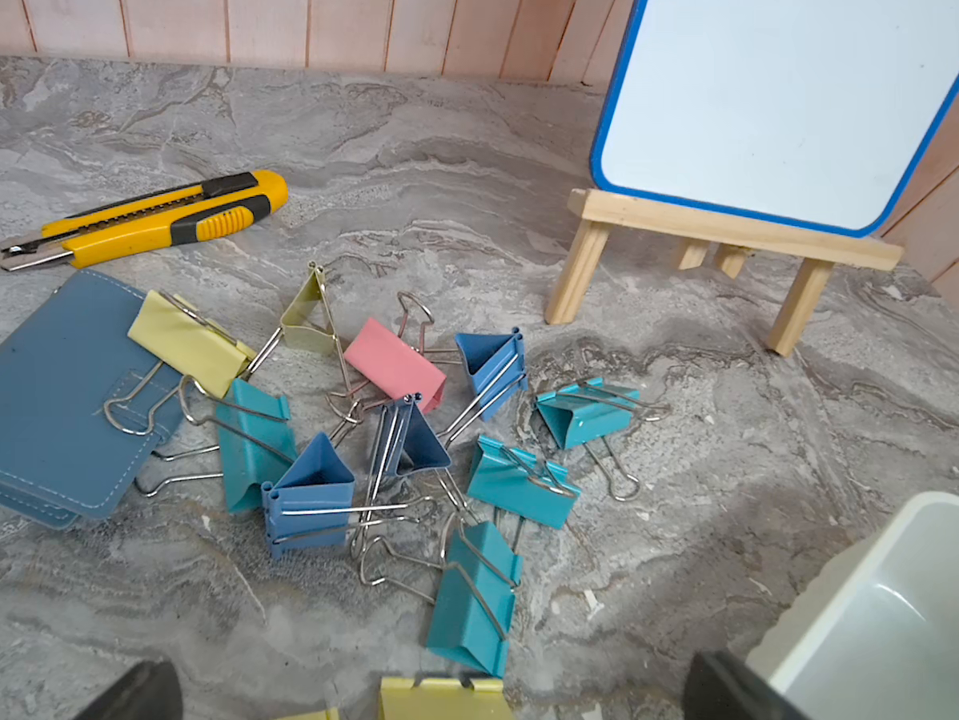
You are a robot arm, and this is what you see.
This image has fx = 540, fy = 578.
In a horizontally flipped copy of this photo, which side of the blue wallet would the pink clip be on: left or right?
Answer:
Left
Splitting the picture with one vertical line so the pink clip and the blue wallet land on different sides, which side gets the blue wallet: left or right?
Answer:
Left
